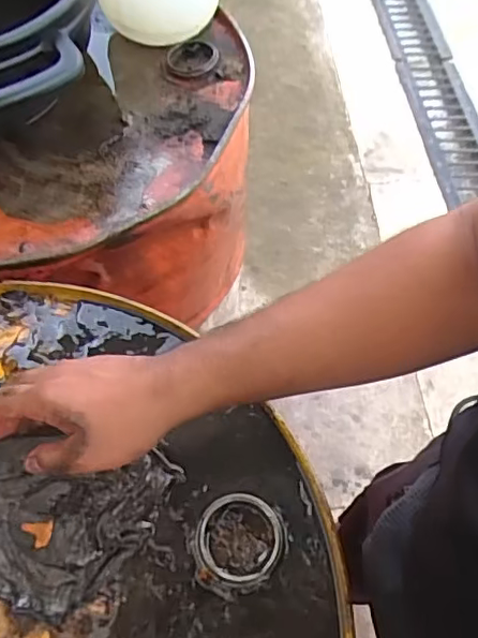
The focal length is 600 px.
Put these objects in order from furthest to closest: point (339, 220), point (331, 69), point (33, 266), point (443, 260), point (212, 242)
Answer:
point (331, 69) > point (339, 220) > point (212, 242) > point (33, 266) > point (443, 260)

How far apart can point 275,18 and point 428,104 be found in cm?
70.2

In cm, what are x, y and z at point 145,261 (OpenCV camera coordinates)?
(-11.2, -7.0, 71.9)

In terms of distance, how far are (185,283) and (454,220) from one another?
1.469ft

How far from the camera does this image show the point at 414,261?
0.39 meters

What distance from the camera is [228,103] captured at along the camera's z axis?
2.371 feet

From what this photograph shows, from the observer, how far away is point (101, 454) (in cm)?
41.0

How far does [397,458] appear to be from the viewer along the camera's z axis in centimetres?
141.8

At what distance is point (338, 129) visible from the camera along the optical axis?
1986 mm

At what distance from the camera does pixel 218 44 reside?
2.551 feet

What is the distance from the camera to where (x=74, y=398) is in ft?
1.35

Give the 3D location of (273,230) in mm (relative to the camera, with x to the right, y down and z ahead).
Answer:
(101, -259, 1735)

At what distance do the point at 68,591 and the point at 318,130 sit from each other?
176.9cm

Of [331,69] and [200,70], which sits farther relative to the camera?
[331,69]

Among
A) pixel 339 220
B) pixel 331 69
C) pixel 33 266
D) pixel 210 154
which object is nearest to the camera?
pixel 33 266

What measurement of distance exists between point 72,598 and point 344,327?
0.29 metres

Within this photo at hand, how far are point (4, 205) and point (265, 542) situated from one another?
43.0cm

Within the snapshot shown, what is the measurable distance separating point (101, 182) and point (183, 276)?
0.17 metres

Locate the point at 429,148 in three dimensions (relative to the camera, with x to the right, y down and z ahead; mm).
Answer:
(653, -586, 2035)

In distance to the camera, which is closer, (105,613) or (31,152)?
(105,613)

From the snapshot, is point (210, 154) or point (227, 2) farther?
point (227, 2)

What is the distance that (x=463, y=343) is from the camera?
0.41 metres

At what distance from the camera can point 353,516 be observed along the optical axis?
34.71 inches
